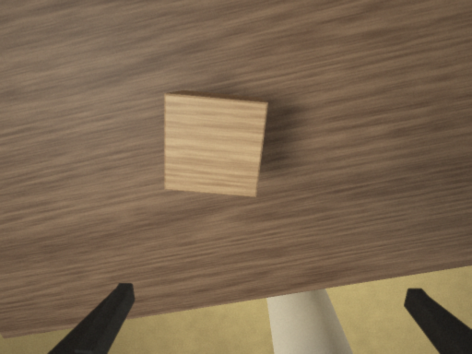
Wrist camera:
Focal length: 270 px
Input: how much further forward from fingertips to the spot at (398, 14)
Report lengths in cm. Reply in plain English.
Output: 12.8 centimeters along the approach axis.
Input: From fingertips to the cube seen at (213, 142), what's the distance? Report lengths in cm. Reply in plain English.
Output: 8.9 centimeters in a straight line.
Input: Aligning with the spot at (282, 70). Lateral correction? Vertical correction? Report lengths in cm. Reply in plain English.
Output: Move 1.9 centimeters right and 9.1 centimeters up.
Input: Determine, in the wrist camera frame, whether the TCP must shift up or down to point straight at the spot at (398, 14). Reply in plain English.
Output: Move the hand up.
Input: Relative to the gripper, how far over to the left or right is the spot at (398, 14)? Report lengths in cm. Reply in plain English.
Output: Close to 9.7 centimeters right.
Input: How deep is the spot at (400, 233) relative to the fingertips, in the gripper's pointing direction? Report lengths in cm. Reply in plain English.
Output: 13.6 centimeters in the pointing direction.
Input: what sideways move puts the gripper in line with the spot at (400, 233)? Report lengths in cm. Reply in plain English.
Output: Roughly 13.4 centimeters right for the spot at (400, 233).
